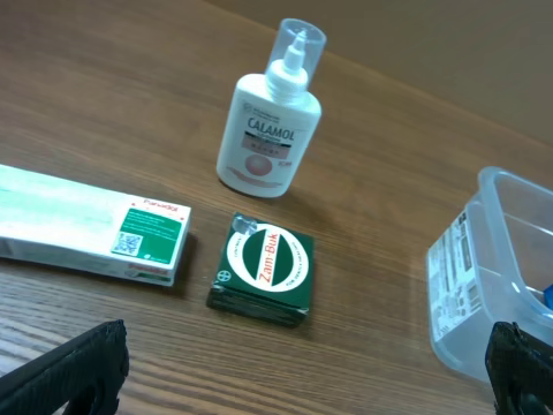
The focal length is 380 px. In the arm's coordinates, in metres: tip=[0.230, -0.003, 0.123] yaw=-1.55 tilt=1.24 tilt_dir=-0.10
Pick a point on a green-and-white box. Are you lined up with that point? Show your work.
Green-and-white box: pixel (30, 217)
Spot straight below the gripper: below the picture
Offset right in the picture ≈ -0.126 m
Offset up in the picture ≈ 0.098 m
Picture right, in the arm's axes = (cos(yaw), sin(yaw)) = (cos(-1.55), sin(-1.55)) = (0.021, -1.000)
Picture up, in the arm's axes = (-sin(yaw), cos(yaw)) = (1.000, 0.021)
Move = offset right × picture right + offset up × picture up = -0.126 × (0.021, -1.000) + 0.098 × (1.000, 0.021) = (0.095, 0.128) m
Target = tip + move = (0.230, -0.003) + (0.095, 0.128) = (0.325, 0.125) m
Distance to move = √(0.095² + 0.128²) = 0.159 m
Lined up (within 0.02 m)? 0.159 ≥ 0.02, so no
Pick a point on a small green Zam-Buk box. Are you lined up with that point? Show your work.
Small green Zam-Buk box: pixel (264, 281)
Spot straight below the gripper: below the picture
Offset right in the picture ≈ 0.011 m
Offset up in the picture ≈ 0.087 m
Picture right, in the arm's axes = (cos(yaw), sin(yaw)) = (cos(-1.55), sin(-1.55)) = (0.021, -1.000)
Picture up, in the arm's axes = (-sin(yaw), cos(yaw)) = (1.000, 0.021)
Move = offset right × picture right + offset up × picture up = 0.011 × (0.021, -1.000) + 0.087 × (1.000, 0.021) = (0.087, -0.009) m
Target = tip + move = (0.230, -0.003) + (0.087, -0.009) = (0.317, -0.012) m
Distance to move = √(0.087² + (-0.009)²) = 0.087 m
Lined up (within 0.02 m)? 0.087 ≥ 0.02, so no
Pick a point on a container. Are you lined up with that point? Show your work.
Container: pixel (524, 240)
Spot straight below the gripper: below the picture
Offset right in the picture ≈ 0.231 m
Offset up in the picture ≈ 0.165 m
Picture right, in the arm's axes = (cos(yaw), sin(yaw)) = (cos(-1.55), sin(-1.55)) = (0.021, -1.000)
Picture up, in the arm's axes = (-sin(yaw), cos(yaw)) = (1.000, 0.021)
Move = offset right × picture right + offset up × picture up = 0.231 × (0.021, -1.000) + 0.165 × (1.000, 0.021) = (0.170, -0.228) m
Target = tip + move = (0.230, -0.003) + (0.170, -0.228) = (0.400, -0.231) m
Distance to move = √(0.170² + (-0.228)²) = 0.284 m
Lined up (within 0.02 m)? 0.284 ≥ 0.02, so no
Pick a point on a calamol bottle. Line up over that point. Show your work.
Calamol bottle: pixel (274, 110)
Spot straight below the gripper: below the picture
Offset right in the picture ≈ -0.007 m
Offset up in the picture ≈ 0.181 m
Picture right, in the arm's axes = (cos(yaw), sin(yaw)) = (cos(-1.55), sin(-1.55)) = (0.021, -1.000)
Picture up, in the arm's axes = (-sin(yaw), cos(yaw)) = (1.000, 0.021)
Move = offset right × picture right + offset up × picture up = -0.007 × (0.021, -1.000) + 0.181 × (1.000, 0.021) = (0.181, 0.011) m
Target = tip + move = (0.230, -0.003) + (0.181, 0.011) = (0.411, 0.008) m
Distance to move = √(0.181² + 0.011²) = 0.181 m
Lined up already (within 0.02 m)? 0.181 ≥ 0.02, so no
